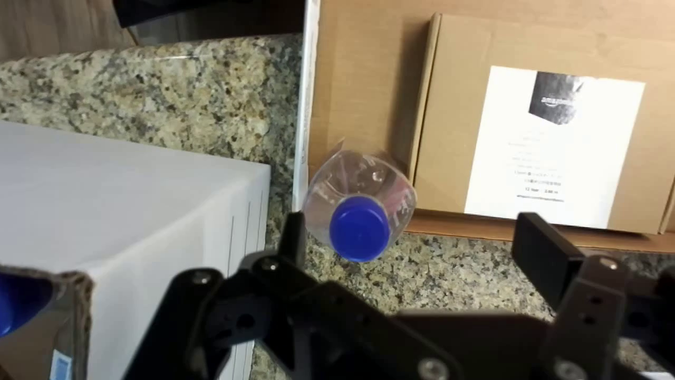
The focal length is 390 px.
Q1. how wide the bottle located at x=360, y=226 is?
A1. 6.2 centimeters

Q2. Which is farther out, the bottle located at x=360, y=226 or the flat carton located at x=553, y=153?
A2. the flat carton

Q3. Please compute the straight-line distance between the flat carton located at x=553, y=153 and the bottle located at x=360, y=226.
A3. 22.9 centimeters

